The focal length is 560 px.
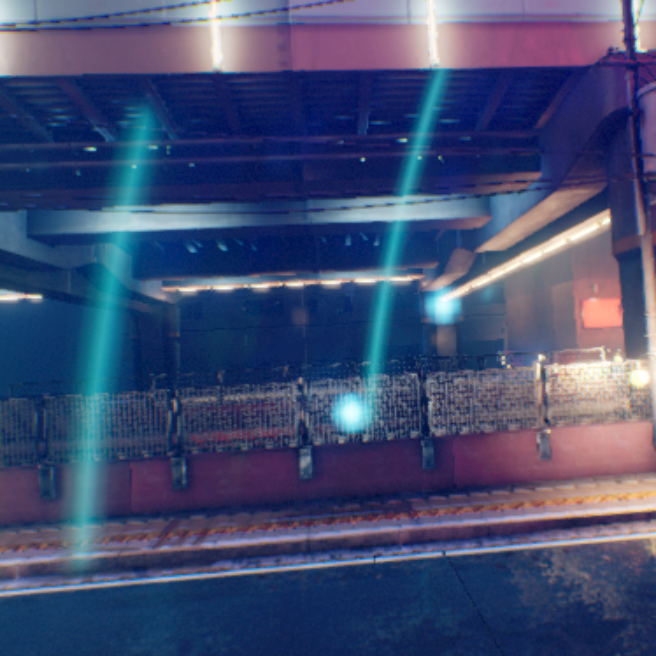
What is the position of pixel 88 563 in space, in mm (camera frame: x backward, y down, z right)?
(-8484, 3420, -3417)

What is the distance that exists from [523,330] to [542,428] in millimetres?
28611

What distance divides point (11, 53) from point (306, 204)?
35.5 feet

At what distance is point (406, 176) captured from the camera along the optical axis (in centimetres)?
1655

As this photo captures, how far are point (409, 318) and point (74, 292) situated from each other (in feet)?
106

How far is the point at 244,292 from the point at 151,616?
48.4 metres

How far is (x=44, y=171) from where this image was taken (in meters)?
16.7

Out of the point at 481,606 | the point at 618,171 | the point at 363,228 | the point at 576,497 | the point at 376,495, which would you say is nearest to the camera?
the point at 481,606

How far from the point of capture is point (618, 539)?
779 centimetres

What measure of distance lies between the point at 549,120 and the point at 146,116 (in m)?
11.2

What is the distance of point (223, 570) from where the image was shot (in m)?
8.02

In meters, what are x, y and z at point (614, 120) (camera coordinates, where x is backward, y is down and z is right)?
(-12.65, -4.89, 6.79)

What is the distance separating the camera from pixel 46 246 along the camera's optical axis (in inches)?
922

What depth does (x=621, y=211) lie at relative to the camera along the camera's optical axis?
12902 millimetres

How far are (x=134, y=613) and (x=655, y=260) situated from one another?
12.2m

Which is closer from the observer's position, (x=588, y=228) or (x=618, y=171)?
(x=618, y=171)

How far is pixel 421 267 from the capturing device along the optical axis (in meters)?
34.7

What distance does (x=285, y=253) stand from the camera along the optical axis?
33231mm

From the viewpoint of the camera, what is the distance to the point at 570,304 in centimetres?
2963

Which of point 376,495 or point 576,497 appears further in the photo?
point 376,495

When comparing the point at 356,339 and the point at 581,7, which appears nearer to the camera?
the point at 581,7

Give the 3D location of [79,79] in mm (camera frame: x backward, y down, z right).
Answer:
(-13420, -5664, -5580)

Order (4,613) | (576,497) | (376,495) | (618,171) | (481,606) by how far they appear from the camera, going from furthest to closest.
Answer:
(618,171) > (376,495) > (576,497) > (4,613) > (481,606)
